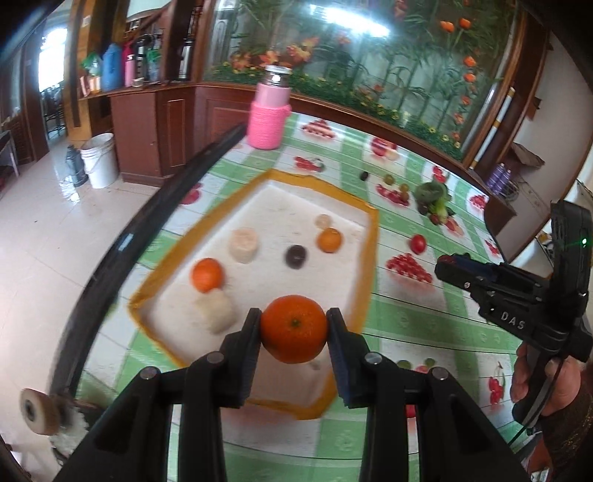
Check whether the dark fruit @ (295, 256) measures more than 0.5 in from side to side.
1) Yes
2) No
1)
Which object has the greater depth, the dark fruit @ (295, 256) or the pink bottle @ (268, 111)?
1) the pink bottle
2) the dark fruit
1)
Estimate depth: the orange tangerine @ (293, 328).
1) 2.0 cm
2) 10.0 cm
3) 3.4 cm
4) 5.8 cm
2)
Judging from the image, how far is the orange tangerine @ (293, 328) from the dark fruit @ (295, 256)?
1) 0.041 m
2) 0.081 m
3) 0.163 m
3)
